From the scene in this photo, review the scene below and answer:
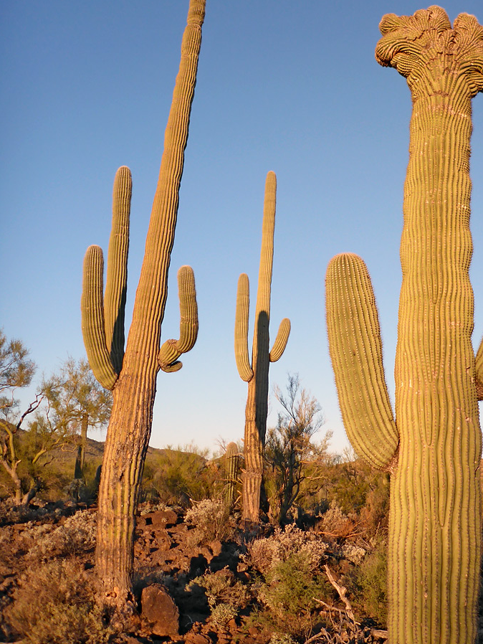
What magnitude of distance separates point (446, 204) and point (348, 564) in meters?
5.82

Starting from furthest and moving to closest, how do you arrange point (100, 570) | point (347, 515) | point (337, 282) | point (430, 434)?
point (347, 515)
point (100, 570)
point (337, 282)
point (430, 434)

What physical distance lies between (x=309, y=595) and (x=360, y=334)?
3762mm

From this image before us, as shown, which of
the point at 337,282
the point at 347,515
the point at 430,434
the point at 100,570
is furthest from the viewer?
the point at 347,515

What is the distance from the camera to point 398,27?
5713 mm

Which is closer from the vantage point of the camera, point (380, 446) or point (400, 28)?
point (380, 446)

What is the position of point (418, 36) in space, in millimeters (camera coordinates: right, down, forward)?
(1777, -2846, 5532)

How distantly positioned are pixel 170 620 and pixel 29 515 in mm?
5463

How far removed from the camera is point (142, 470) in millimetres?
7245

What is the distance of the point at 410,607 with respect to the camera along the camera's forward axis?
3985mm

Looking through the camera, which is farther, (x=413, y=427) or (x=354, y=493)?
(x=354, y=493)

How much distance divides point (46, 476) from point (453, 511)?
1207cm

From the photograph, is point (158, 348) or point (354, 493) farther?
point (354, 493)

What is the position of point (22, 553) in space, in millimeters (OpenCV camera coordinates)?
(-3353, 3547, 8380)

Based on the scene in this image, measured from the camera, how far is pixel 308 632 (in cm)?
616

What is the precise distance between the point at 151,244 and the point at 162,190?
932 mm

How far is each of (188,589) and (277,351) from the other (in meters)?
7.00

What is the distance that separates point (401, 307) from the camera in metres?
4.83

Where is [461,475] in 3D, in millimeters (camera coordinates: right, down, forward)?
(1725, 1204, 4185)

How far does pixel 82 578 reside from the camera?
264 inches

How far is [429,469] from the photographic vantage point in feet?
13.8

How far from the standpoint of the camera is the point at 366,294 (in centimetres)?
501

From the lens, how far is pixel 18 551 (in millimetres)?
8430
